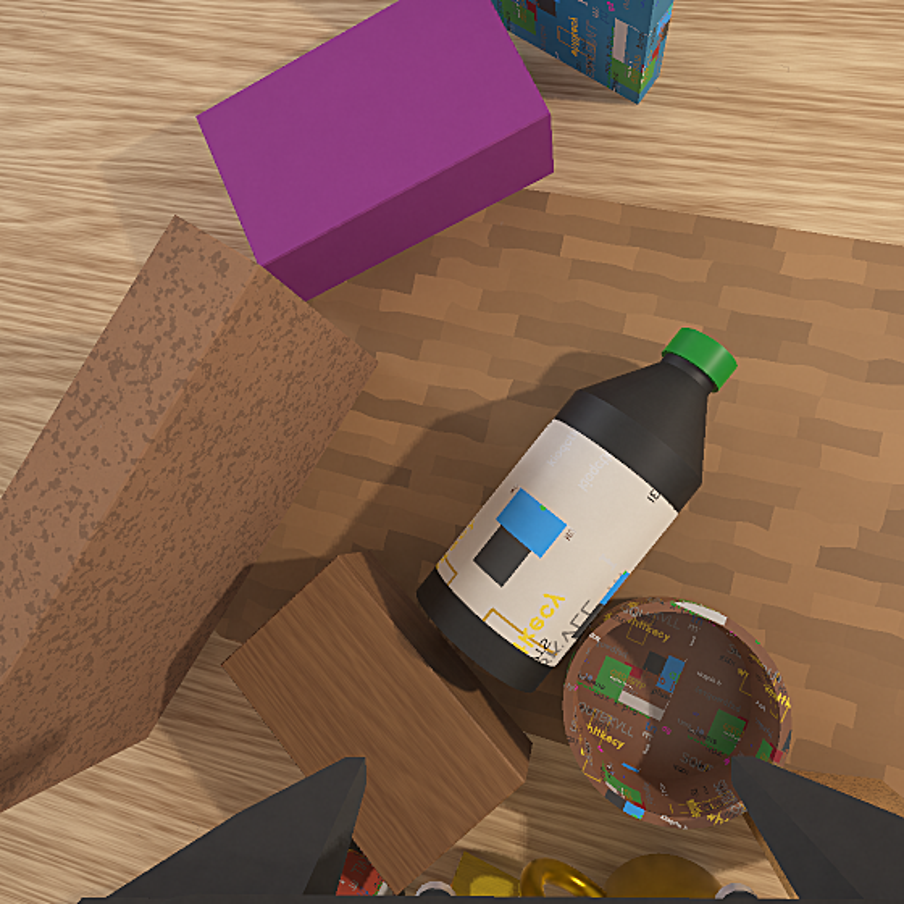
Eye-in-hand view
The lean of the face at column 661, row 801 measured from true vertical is 2°.
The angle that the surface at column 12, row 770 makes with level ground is 90°.
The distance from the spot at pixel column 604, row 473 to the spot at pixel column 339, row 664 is 142 mm.
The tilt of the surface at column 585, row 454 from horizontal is 20°.
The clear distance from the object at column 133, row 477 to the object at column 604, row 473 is 87 mm.
